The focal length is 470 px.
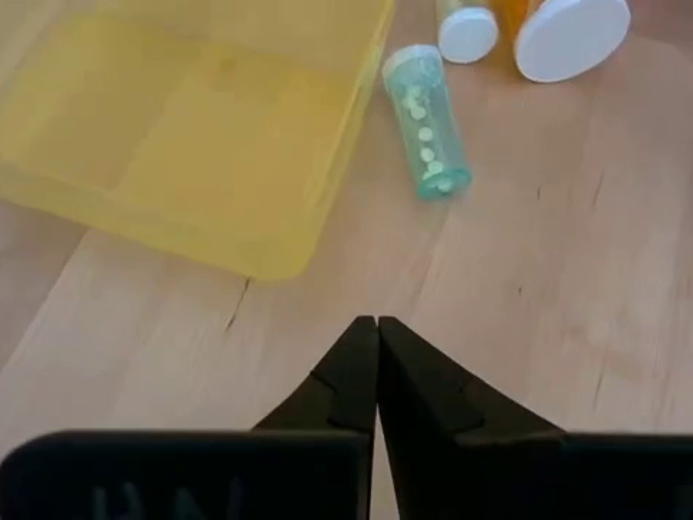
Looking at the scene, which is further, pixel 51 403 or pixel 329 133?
pixel 329 133

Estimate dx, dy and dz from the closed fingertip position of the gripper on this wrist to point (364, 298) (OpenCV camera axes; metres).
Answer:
(0.001, -0.004, 0.083)

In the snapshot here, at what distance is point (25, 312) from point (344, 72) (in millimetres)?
180

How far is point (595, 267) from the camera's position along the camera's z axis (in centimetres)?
20.2

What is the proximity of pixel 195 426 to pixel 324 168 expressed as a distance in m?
0.121

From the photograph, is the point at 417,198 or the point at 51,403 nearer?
the point at 51,403

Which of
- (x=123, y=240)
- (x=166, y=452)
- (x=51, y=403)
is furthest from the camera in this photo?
(x=123, y=240)

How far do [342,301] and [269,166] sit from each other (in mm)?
72

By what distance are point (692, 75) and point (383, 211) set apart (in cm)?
17.7

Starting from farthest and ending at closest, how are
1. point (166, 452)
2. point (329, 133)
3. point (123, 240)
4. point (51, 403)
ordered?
point (329, 133) → point (123, 240) → point (51, 403) → point (166, 452)

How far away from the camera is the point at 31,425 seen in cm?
17.0

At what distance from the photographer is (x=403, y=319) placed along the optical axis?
0.625ft

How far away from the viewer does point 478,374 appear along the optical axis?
184 mm

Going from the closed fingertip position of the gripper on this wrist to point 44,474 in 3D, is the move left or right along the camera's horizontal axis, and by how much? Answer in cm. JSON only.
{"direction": "left", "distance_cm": 2.9}

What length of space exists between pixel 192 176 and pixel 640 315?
20.1cm

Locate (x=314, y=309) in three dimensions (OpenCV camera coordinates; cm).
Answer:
(-1.3, 2.0, 19.0)

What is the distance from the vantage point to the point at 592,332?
0.191 metres

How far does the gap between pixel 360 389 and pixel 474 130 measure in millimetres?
183

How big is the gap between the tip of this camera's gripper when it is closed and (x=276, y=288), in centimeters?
9.1

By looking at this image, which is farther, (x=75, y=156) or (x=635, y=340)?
(x=75, y=156)

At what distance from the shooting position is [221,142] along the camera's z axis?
0.712ft

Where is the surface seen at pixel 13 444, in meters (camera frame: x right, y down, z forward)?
(-0.124, 0.069, 0.167)

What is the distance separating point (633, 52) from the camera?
246mm

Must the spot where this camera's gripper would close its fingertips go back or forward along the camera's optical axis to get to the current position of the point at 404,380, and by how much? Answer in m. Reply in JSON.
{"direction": "back", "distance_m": 0.034}

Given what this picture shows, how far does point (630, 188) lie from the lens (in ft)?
0.709

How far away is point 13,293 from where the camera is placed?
18.8 cm

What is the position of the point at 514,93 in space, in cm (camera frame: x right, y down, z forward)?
(8.3, -8.2, 23.3)
